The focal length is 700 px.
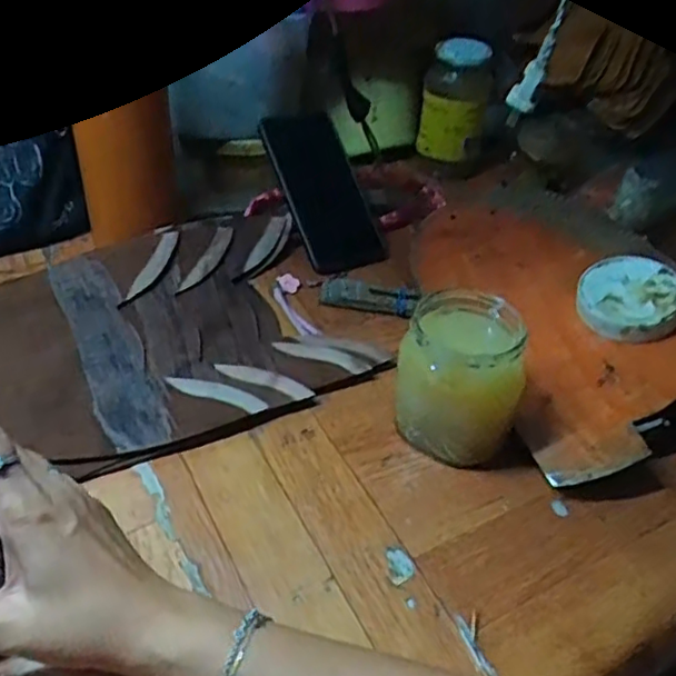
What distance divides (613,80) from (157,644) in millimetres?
784

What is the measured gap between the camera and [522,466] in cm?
48.2

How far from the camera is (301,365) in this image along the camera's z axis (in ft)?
1.801

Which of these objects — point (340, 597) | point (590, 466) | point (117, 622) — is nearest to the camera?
point (117, 622)

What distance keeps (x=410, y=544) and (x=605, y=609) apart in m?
0.121

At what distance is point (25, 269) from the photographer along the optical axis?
62.2 centimetres

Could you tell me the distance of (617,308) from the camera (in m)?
0.558

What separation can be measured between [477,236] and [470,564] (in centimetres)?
33.9

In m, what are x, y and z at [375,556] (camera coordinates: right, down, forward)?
(0.023, 0.134, 0.431)

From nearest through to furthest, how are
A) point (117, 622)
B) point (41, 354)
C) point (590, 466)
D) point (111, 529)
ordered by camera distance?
point (117, 622)
point (111, 529)
point (590, 466)
point (41, 354)

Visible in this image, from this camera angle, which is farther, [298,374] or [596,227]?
[596,227]

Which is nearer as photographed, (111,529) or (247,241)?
(111,529)

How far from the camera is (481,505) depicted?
18.26 inches

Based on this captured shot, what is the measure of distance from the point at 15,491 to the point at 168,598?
0.295 feet

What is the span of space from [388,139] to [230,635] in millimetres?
650

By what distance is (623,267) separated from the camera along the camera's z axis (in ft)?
1.914

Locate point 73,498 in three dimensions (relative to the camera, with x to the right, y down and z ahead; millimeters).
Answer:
(-132, 80, 351)

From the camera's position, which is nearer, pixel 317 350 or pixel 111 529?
pixel 111 529

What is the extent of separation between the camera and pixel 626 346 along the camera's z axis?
53.4 centimetres

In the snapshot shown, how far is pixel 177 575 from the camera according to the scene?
1.348 ft

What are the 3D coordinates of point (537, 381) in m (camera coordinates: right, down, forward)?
(0.154, 0.034, 0.541)

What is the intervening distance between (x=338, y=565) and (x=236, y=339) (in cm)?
21.5

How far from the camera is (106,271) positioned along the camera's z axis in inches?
23.12
